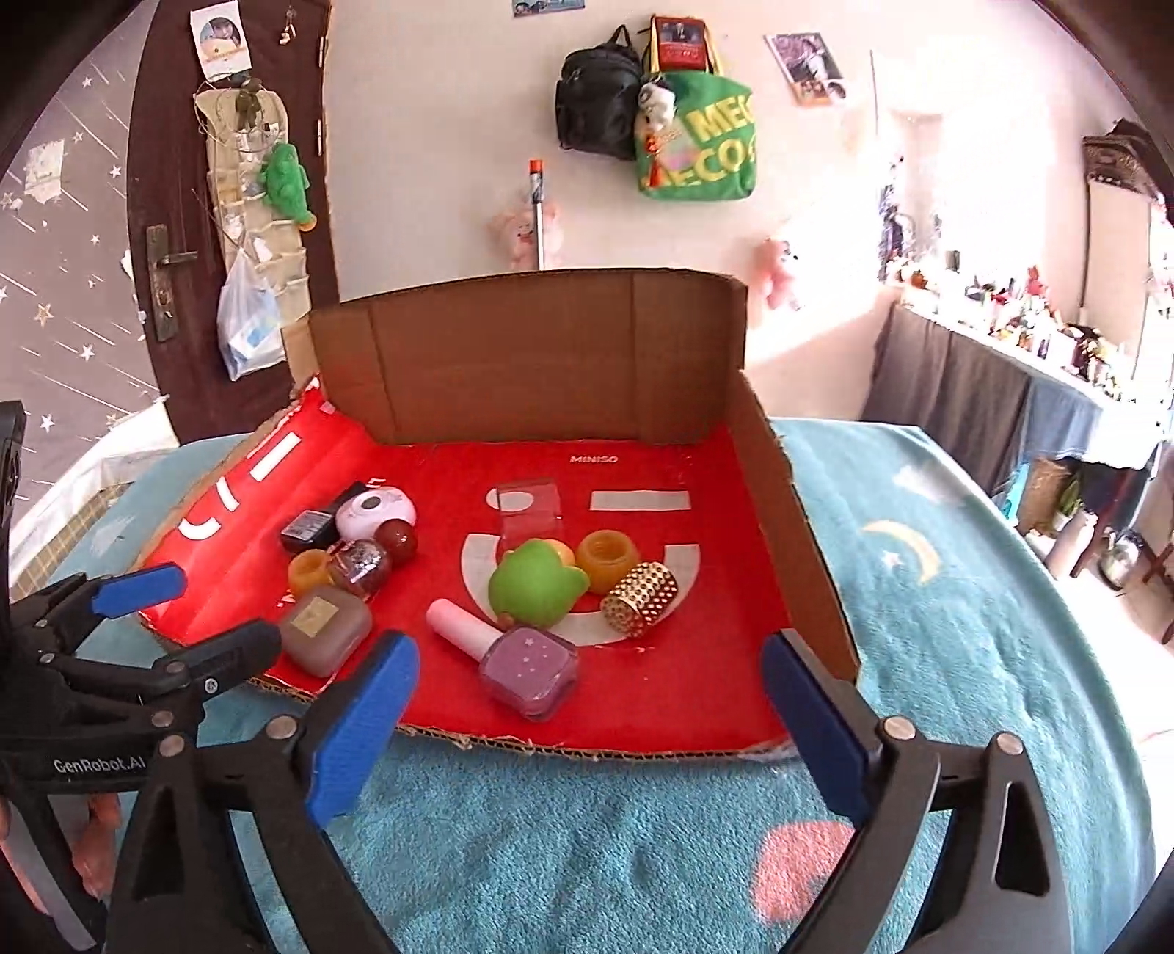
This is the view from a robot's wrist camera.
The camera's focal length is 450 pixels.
<question>In camera depth, does carrying the teal cloth seen at (478, 849) to the gold perforated cylinder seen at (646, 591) take it farther from the lens or closer to the lens?</question>
<answer>farther</answer>
<question>With respect to the teal cloth seen at (478, 849), what is the relative position of the polish bottle seen at (527, 667) along the camera's left/right, up/down and forward/back axes?</question>
<answer>right by 16 millimeters / up by 62 millimeters / forward by 47 millimeters</answer>
<question>If someone slid the gold perforated cylinder over to the teal cloth seen at (478, 849), would it travel up or down in the frame?</question>
<answer>down</answer>
<question>Is the width of the gold perforated cylinder larger than 40 millimeters?</question>
<answer>no</answer>
